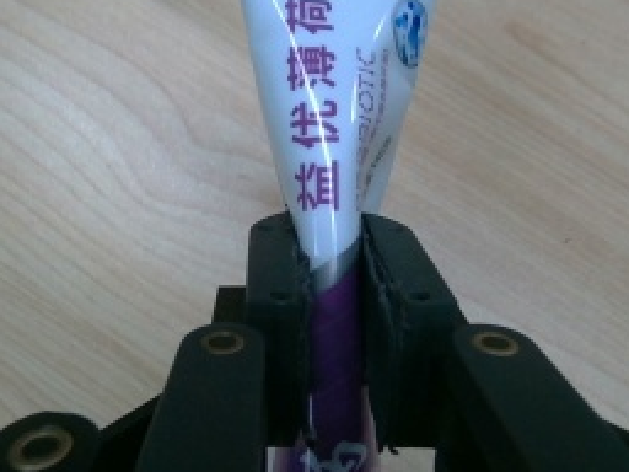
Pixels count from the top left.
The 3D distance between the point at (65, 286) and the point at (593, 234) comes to 7 inches.
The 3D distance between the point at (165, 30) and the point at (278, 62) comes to 5 inches.
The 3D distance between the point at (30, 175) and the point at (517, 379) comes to 7 inches.
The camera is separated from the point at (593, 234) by 8 inches.
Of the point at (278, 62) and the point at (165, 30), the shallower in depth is the point at (278, 62).
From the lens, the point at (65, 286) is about 7 inches away.
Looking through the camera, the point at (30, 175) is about 7 inches away.
